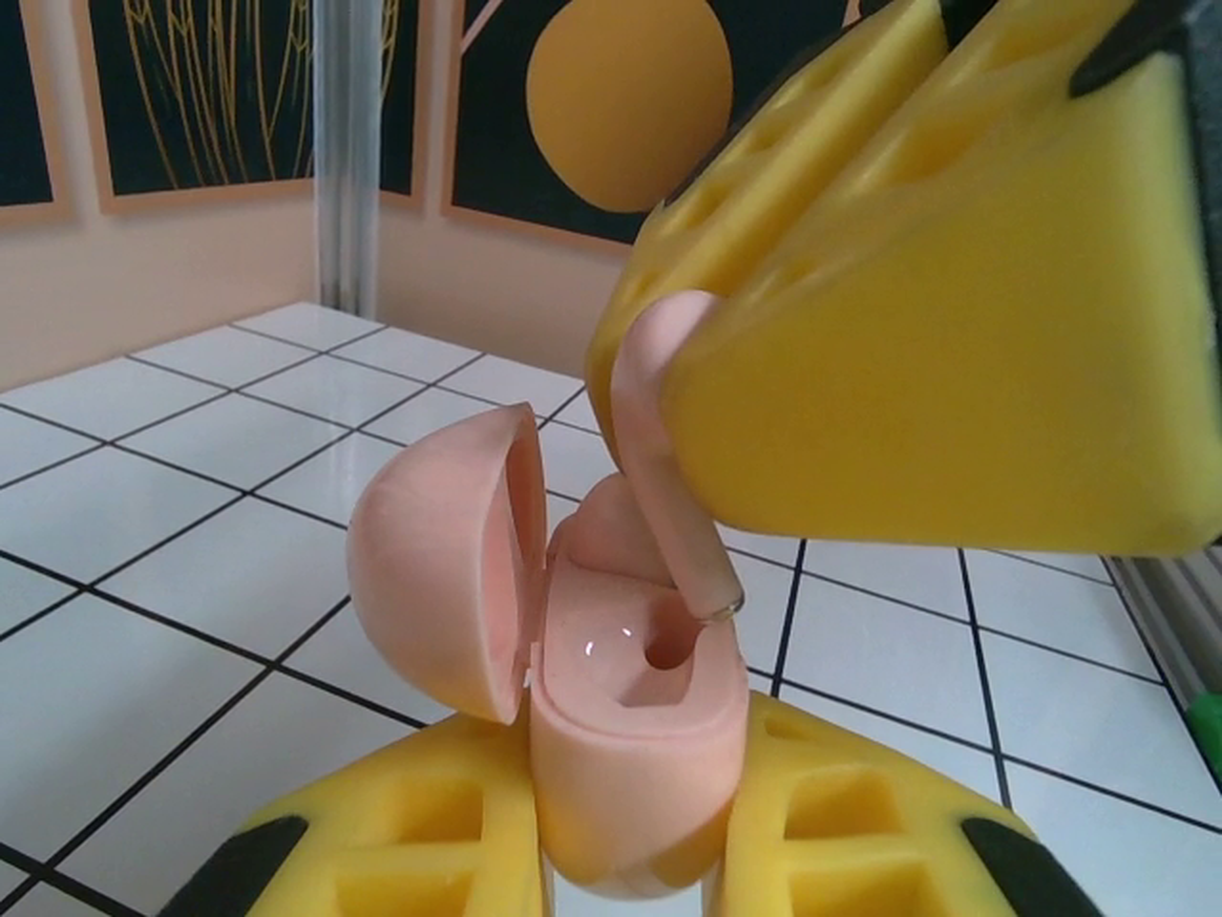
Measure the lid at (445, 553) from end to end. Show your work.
True span: about 2.8 cm
Endpoints: (438, 700), (453, 425)
Span in pixels = sqrt((453 - 438)^2 + (700 - 425)^2) = 275 px
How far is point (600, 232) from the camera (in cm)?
66.9
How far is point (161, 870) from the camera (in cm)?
23.1
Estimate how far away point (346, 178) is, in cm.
70.2
